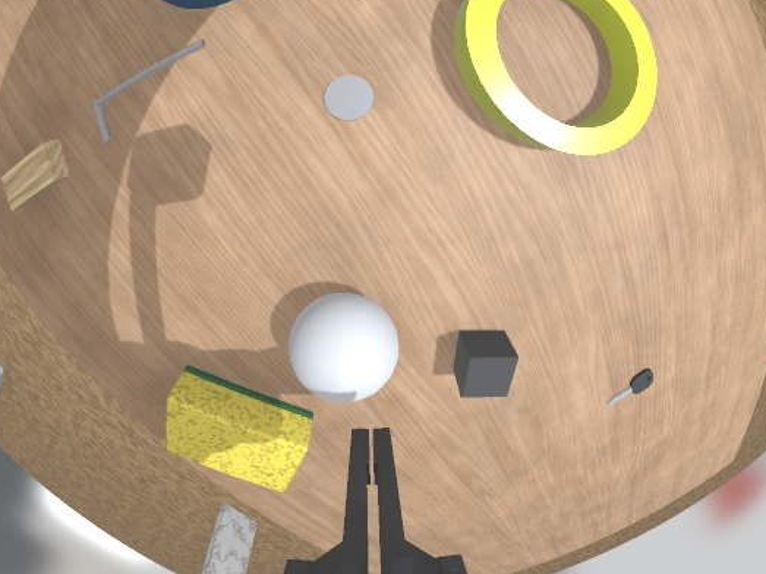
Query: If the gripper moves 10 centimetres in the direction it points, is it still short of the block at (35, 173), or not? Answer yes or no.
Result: no
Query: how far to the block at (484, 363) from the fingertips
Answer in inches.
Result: 3.2 inches
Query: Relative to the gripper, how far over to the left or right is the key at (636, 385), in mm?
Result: right by 221 millimetres
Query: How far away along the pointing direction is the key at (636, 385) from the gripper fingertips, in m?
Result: 0.074 metres
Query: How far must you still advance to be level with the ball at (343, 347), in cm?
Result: 3.1 centimetres
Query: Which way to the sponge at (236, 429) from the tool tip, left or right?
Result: left
